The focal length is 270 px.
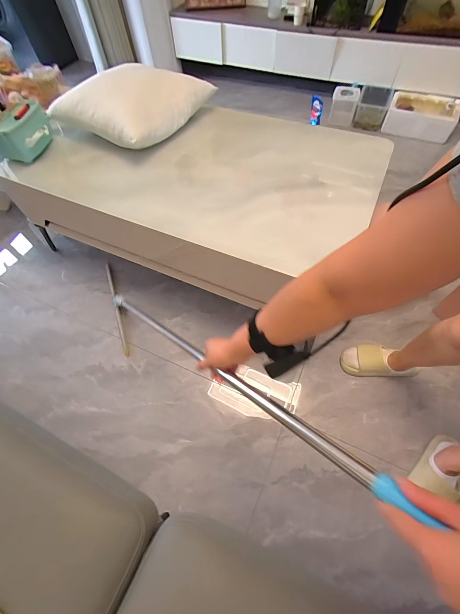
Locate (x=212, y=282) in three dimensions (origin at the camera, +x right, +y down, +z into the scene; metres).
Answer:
(-0.057, -0.080, 0.881)

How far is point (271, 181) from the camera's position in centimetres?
86.2

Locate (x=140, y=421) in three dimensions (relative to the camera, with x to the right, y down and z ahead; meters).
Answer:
(-0.303, 0.384, 0.924)

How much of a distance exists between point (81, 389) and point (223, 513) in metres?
0.624

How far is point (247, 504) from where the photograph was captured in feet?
2.603

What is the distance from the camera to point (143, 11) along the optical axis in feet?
5.786

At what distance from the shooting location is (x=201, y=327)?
1.068 m

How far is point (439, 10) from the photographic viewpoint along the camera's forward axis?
4.890ft

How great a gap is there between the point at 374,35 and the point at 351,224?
184.8 centimetres

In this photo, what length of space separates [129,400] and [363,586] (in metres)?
0.827

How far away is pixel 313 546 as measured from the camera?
0.742 metres

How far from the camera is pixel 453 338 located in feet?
1.804

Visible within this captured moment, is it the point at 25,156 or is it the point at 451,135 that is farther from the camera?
the point at 451,135

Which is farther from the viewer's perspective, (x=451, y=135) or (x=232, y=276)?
(x=451, y=135)

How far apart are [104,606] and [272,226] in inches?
32.91

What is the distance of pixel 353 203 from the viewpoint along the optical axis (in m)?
0.797

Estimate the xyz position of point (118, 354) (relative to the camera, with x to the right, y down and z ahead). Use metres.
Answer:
(-0.421, 0.179, 1.034)

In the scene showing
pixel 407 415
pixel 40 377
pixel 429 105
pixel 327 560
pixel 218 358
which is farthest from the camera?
pixel 429 105

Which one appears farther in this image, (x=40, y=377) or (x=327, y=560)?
(x=40, y=377)

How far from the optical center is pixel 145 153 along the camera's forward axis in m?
0.957

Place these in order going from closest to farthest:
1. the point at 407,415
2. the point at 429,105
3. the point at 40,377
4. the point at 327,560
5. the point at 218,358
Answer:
the point at 218,358
the point at 327,560
the point at 407,415
the point at 40,377
the point at 429,105

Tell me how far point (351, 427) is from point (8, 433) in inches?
35.35

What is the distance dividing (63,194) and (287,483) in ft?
3.670
